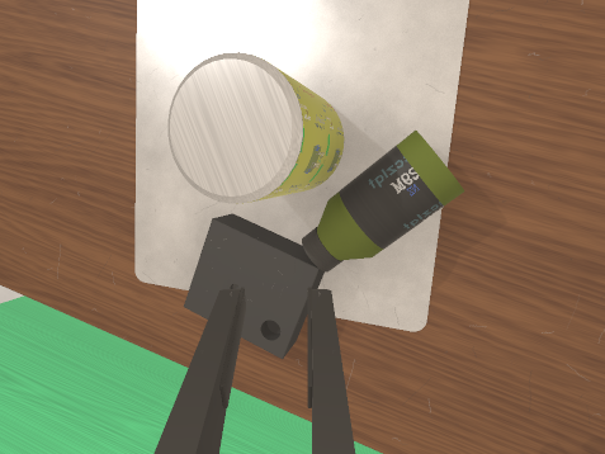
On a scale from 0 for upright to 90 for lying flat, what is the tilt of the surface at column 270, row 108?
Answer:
90°
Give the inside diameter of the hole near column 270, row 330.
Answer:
1.5cm
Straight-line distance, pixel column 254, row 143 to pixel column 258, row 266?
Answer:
11.7cm
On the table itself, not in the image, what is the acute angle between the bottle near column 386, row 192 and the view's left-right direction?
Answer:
39°
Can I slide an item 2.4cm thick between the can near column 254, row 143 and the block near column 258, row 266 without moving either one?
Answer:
yes
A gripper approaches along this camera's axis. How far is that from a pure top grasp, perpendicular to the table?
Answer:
19°
